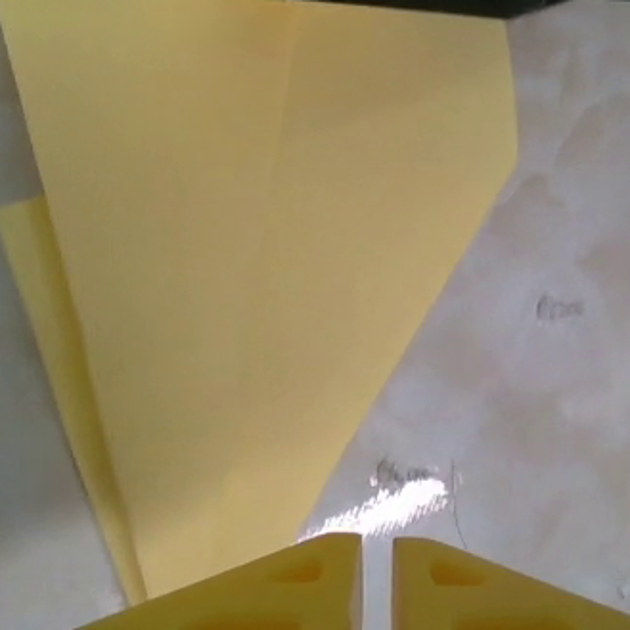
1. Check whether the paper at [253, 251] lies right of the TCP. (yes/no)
No
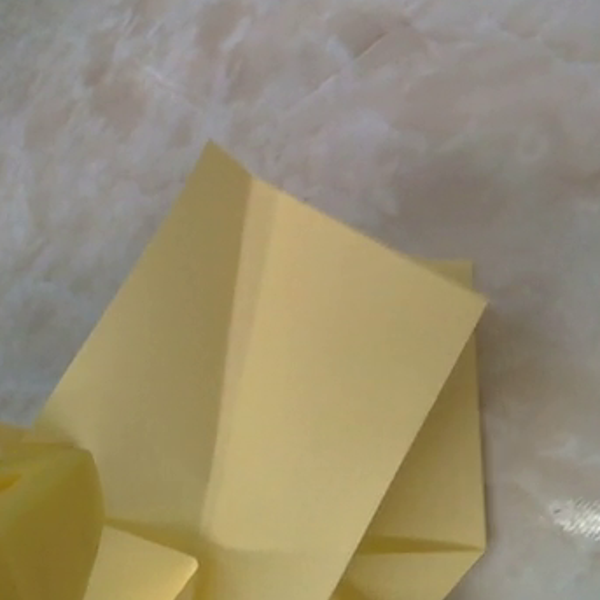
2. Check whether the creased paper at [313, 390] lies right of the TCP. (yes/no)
No
